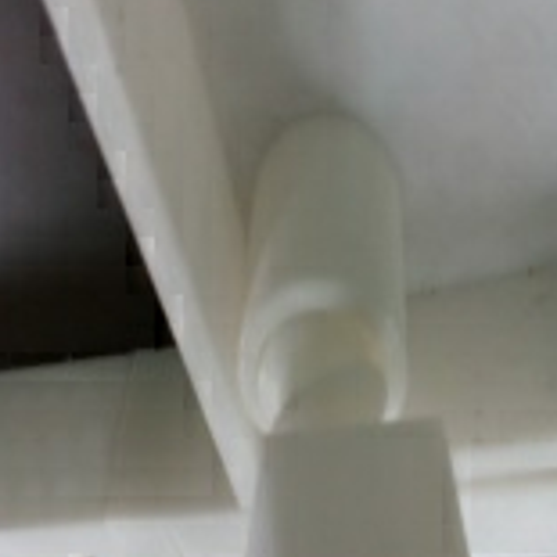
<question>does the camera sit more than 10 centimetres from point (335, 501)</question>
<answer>no</answer>
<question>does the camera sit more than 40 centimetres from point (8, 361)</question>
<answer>no</answer>
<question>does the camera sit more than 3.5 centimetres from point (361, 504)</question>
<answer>yes</answer>
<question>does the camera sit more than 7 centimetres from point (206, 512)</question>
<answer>yes</answer>
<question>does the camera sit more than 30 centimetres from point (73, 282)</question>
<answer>no</answer>
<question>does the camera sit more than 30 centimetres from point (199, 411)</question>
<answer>no</answer>
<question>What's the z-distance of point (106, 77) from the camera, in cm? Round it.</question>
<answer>roughly 8 centimetres</answer>
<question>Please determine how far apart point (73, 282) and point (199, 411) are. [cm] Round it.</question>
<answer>roughly 4 centimetres</answer>
